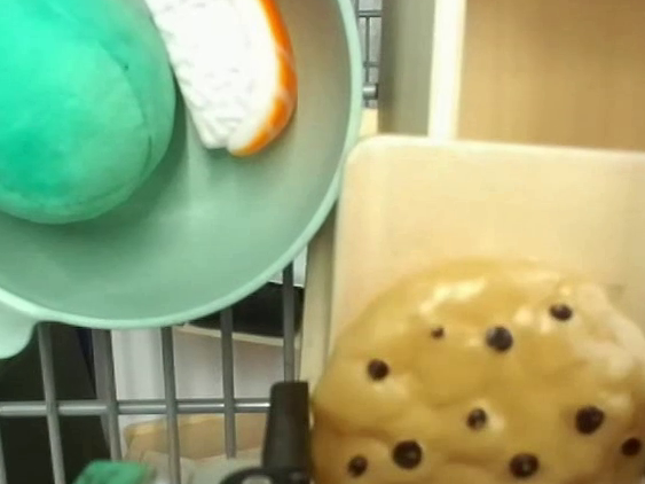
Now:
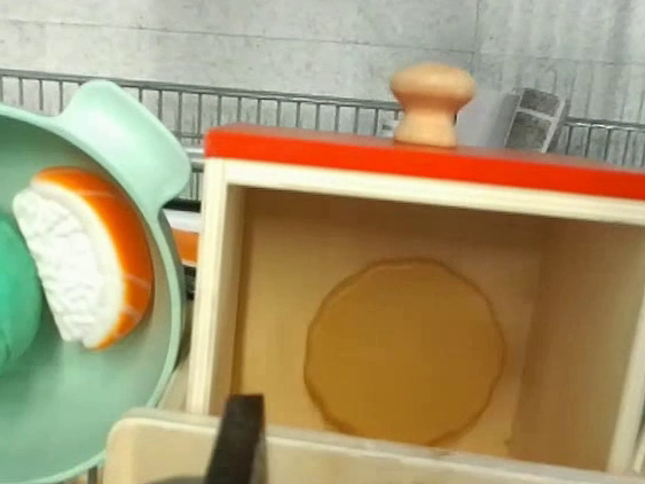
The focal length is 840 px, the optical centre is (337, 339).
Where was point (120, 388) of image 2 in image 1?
[265, 216]
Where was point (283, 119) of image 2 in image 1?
hidden
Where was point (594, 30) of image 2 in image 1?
out of view
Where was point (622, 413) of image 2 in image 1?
out of view
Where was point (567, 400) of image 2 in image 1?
out of view
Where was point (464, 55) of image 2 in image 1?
out of view
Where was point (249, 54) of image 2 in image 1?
out of view
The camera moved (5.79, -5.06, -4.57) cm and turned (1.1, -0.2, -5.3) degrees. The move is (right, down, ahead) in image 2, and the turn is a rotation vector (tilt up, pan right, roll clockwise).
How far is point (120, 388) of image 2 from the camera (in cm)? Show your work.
Match in image 1: (265, 216)
Lens distortion: small
Corrected for the turn = (265, 216) rotated by (-1.1, 0.2, 5.3) degrees = (279, 226)
Disparity in y = 226 − 388 = -162 px
Pixels from centre = 226 − 339 = -113 px
Depth = (focal length × move down − pixels from centre × move ahead) / disparity = (840 × (-5.06) − (-113) × (-4.57)) / (-162) = (-4250.4 − 516.41) / (-162) = -4766.81 / (-162) = 29.4 cm
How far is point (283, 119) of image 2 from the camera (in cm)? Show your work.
Match in image 1: hidden, so can't triangulate
Depth by eye ≈ 90.7 cm
